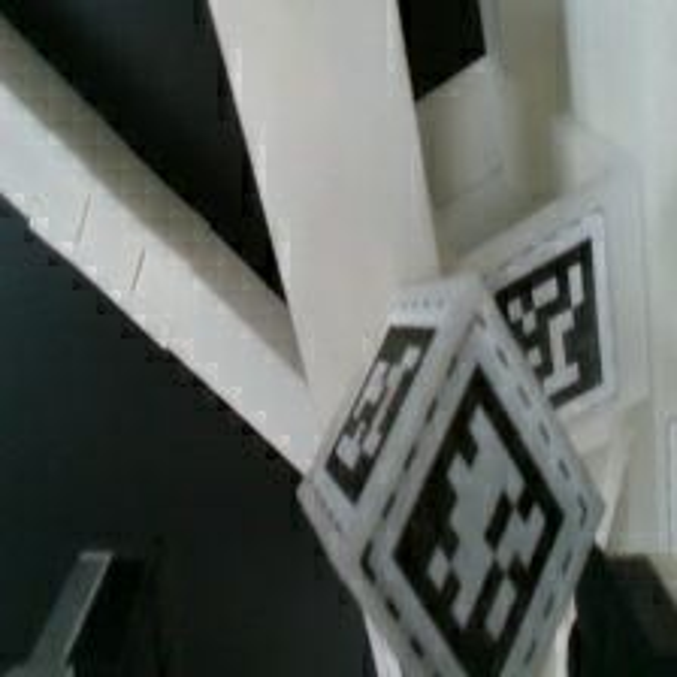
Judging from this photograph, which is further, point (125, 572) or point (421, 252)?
point (421, 252)

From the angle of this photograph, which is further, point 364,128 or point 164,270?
point 164,270

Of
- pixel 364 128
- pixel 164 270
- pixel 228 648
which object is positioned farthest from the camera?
pixel 228 648

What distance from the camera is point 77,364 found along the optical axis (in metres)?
0.206

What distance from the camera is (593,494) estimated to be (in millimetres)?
78

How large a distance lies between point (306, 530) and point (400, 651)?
0.166m

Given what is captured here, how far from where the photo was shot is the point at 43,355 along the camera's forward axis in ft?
0.672

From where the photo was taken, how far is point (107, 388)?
0.209 metres

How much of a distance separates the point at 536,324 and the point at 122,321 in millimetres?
167

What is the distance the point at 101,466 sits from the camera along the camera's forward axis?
0.218m

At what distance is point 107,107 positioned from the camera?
18.2 cm

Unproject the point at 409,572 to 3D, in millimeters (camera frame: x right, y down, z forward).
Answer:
(10, 20, 69)

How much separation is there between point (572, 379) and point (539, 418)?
0.127ft

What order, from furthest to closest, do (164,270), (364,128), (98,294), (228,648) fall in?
(228,648)
(98,294)
(164,270)
(364,128)

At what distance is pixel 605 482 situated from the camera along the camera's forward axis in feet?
0.411

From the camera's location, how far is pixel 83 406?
211 mm

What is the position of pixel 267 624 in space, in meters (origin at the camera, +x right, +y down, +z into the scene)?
(-0.038, 0.083, 0.242)

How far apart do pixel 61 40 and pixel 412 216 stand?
0.149 metres

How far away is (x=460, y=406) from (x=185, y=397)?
0.165m

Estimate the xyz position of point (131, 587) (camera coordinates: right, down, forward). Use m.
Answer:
(-0.033, 0.023, 0.076)

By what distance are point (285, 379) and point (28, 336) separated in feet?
0.376

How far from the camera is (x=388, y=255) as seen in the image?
9.7cm
